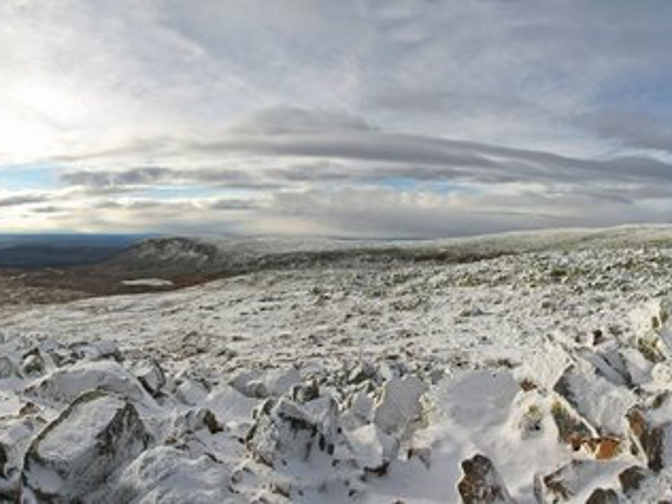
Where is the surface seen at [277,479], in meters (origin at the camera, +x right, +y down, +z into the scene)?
(-0.47, 2.16, 9.51)

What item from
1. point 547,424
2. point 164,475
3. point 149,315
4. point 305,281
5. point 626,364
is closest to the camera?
point 164,475

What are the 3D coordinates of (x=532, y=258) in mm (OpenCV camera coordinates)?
(9473, 298, 45082)

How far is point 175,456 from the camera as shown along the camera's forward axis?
30.6 ft

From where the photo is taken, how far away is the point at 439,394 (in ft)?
38.0

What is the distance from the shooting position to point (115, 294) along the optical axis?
1764 inches

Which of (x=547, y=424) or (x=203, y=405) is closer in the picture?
(x=547, y=424)

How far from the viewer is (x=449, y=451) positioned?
10768mm

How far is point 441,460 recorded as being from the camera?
10630mm

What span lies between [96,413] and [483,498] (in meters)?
4.04

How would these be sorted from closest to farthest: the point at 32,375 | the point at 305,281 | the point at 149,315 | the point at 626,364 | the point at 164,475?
1. the point at 164,475
2. the point at 626,364
3. the point at 32,375
4. the point at 149,315
5. the point at 305,281

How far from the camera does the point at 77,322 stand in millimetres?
35636

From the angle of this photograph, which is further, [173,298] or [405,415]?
[173,298]

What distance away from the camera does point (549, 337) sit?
14516mm

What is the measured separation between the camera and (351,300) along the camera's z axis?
36.5 m

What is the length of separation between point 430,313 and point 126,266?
45027 mm

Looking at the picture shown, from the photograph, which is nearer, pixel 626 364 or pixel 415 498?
pixel 415 498

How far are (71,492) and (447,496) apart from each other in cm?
357

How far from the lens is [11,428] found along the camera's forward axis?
11.4 metres

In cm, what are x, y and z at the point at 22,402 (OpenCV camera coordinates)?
(-427, 215, 1496)

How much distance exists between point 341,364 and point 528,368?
1040 cm

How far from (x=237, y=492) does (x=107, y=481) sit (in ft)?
4.89

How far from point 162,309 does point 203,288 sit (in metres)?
7.55
